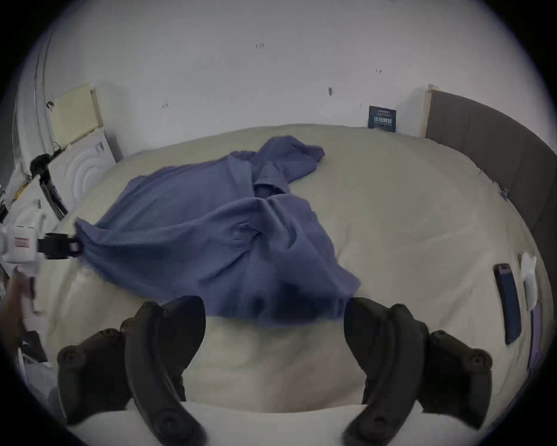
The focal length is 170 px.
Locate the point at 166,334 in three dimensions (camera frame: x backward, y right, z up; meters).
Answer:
(-0.060, -0.056, -0.056)

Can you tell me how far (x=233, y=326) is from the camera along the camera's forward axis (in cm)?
14.8

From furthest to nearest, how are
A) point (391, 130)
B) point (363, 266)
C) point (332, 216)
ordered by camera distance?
point (391, 130) → point (332, 216) → point (363, 266)

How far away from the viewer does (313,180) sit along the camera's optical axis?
317mm

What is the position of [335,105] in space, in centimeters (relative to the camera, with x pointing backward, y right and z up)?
(-71.7, 29.8, 61.4)

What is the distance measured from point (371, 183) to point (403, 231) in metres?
0.129

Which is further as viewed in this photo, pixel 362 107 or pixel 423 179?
pixel 362 107

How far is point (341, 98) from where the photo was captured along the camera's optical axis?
686 mm

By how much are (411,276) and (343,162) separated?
0.990 ft

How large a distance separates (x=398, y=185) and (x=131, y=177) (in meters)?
0.869

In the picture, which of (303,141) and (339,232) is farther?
(303,141)

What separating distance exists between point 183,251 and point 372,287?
0.770 ft

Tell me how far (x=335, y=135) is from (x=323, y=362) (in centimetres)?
68.1

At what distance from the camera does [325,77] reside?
24.41 inches

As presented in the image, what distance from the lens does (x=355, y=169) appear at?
34.7 centimetres

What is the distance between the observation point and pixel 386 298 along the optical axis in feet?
0.474

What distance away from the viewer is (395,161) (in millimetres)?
373

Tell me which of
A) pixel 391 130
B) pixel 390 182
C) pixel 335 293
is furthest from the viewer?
pixel 391 130

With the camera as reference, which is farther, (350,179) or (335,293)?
(350,179)

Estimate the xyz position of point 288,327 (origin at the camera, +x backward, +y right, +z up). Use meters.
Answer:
(-0.159, 0.011, -0.111)

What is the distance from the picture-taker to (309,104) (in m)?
0.733

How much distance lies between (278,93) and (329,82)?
27.2 centimetres

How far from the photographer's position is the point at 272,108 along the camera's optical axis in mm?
761
